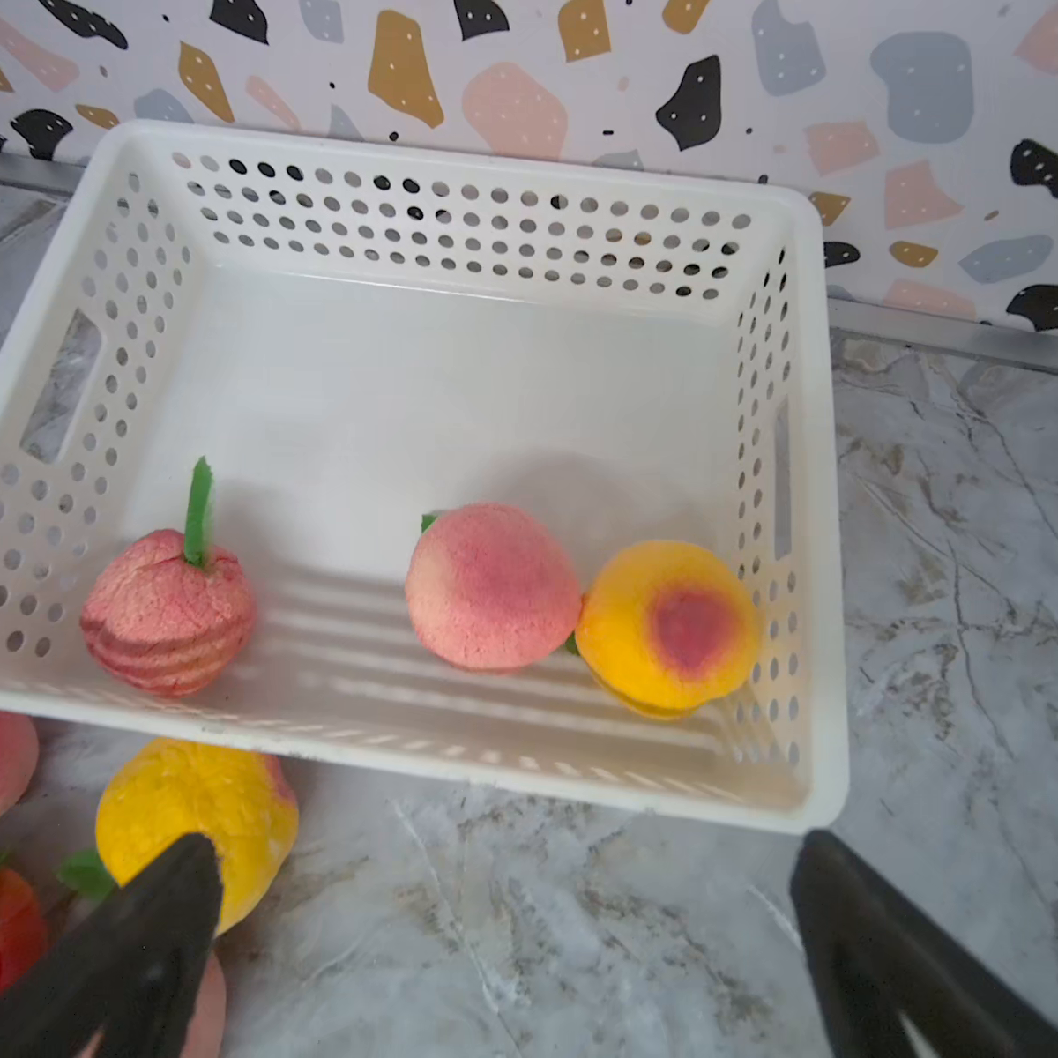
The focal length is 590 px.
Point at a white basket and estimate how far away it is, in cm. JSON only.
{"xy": [416, 332], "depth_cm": 33.9}
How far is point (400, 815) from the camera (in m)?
0.266
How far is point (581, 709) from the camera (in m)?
0.277
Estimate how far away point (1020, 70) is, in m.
0.253
